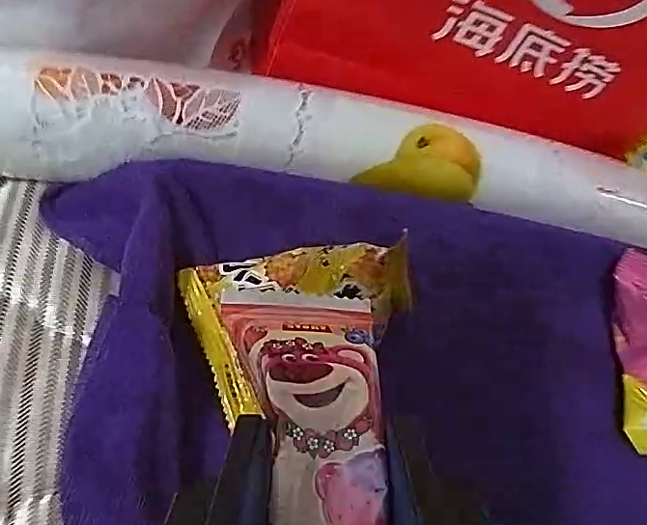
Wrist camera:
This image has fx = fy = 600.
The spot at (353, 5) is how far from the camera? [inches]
9.2 in
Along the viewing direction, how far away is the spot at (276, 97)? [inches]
8.5 in
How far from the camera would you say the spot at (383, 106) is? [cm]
23.0 cm
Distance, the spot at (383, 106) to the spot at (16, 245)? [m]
0.157 m
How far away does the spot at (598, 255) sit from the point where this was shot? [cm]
28.3 cm
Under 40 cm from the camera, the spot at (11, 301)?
yes
